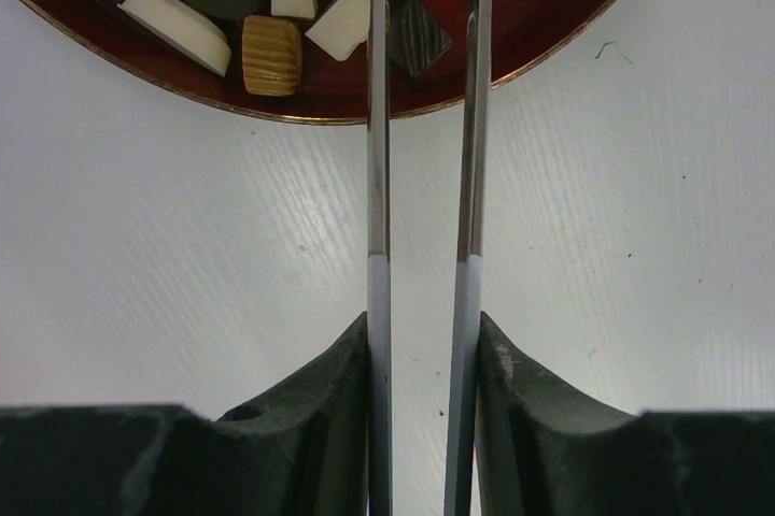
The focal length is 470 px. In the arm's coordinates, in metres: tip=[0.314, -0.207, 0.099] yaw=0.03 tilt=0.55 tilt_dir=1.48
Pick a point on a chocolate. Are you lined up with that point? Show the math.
Chocolate: pixel (418, 34)
Spot straight below the gripper: (412, 238)
Error right in the image: about 0.003 m
Error up in the image: about 0.090 m
Image right, in the arm's axes = (cos(yaw), sin(yaw)) = (cos(0.03), sin(0.03)) = (1.000, 0.030)
Image up, in the arm's axes = (-sin(yaw), cos(yaw)) = (-0.030, 1.000)
Move = error right * image right + error up * image up = 0.003 * (1.000, 0.030) + 0.090 * (-0.030, 1.000) = (0.000, 0.090) m
Goal = tip + move = (0.314, -0.207) + (0.000, 0.090) = (0.314, -0.117) m
Length of the move = sqrt(0.000^2 + 0.090^2) = 0.090 m
Lined up (within 0.02 m)? 0.090 >= 0.02, so no
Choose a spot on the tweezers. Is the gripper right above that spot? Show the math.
Tweezers: pixel (465, 327)
Spot straight below the gripper: (412, 238)
Error right in the image: about 0.008 m
Error up in the image: about 0.012 m, ignoring height (the point only appears below the landing spot because of the viewpoint)
Image right, in the arm's axes = (cos(yaw), sin(yaw)) = (cos(0.03), sin(0.03)) = (1.000, 0.030)
Image up, in the arm's axes = (-sin(yaw), cos(yaw)) = (-0.030, 1.000)
Move = error right * image right + error up * image up = 0.008 * (1.000, 0.030) + 0.012 * (-0.030, 1.000) = (0.008, 0.012) m
Goal = tip + move = (0.314, -0.207) + (0.008, 0.012) = (0.322, -0.195) m
Length of the move = sqrt(0.008^2 + 0.012^2) = 0.014 m
Lined up (within 0.02 m)? 0.014 < 0.02, so yes
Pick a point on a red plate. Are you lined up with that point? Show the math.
Red plate: pixel (535, 24)
Spot straight below the gripper: (412, 238)
Error right in the image: about 0.052 m
Error up in the image: about 0.095 m
Image right, in the arm's axes = (cos(yaw), sin(yaw)) = (cos(0.03), sin(0.03)) = (1.000, 0.030)
Image up, in the arm's axes = (-sin(yaw), cos(yaw)) = (-0.030, 1.000)
Move = error right * image right + error up * image up = 0.052 * (1.000, 0.030) + 0.095 * (-0.030, 1.000) = (0.049, 0.097) m
Goal = tip + move = (0.314, -0.207) + (0.049, 0.097) = (0.363, -0.110) m
Length of the move = sqrt(0.049^2 + 0.097^2) = 0.109 m
Lined up (within 0.02 m)? 0.109 >= 0.02, so no
